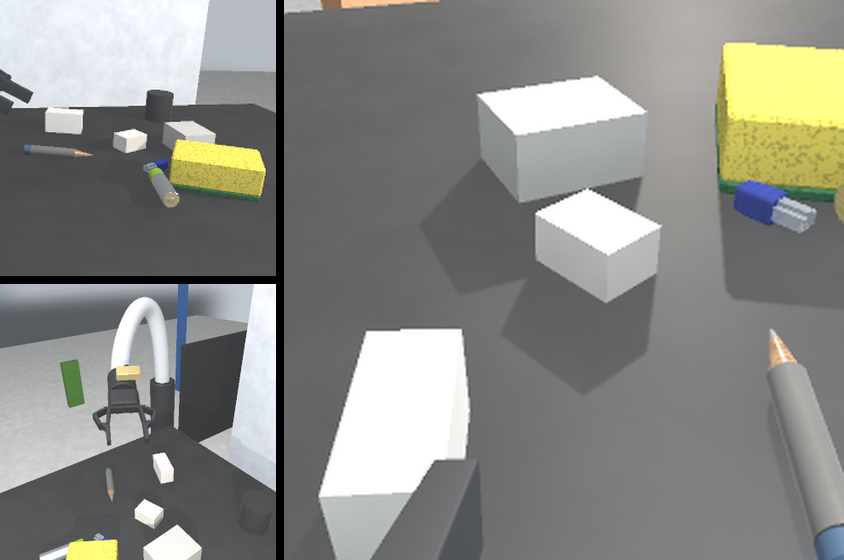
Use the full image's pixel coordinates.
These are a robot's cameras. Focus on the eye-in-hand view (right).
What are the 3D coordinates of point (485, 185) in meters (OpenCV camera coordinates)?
(-0.037, -0.045, 0.347)

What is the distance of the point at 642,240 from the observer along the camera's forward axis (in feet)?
0.890

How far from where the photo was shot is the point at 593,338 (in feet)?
0.841

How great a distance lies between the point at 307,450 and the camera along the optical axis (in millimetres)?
217

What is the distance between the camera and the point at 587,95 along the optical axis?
0.352m

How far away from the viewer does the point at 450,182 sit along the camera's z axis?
348mm

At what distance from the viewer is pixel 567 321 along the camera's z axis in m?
0.264

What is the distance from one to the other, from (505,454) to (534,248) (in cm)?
10.9

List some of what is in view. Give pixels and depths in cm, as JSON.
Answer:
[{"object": "plug", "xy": [771, 207], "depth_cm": 31.0}, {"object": "block", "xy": [597, 244], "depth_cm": 26.5}, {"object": "marker", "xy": [818, 473], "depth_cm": 19.2}, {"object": "sponge", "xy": [793, 121], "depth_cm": 31.5}]

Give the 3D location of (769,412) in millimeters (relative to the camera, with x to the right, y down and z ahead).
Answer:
(65, 41, 227)

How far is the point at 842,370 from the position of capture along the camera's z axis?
24.2 centimetres

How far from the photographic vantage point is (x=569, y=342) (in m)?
0.255
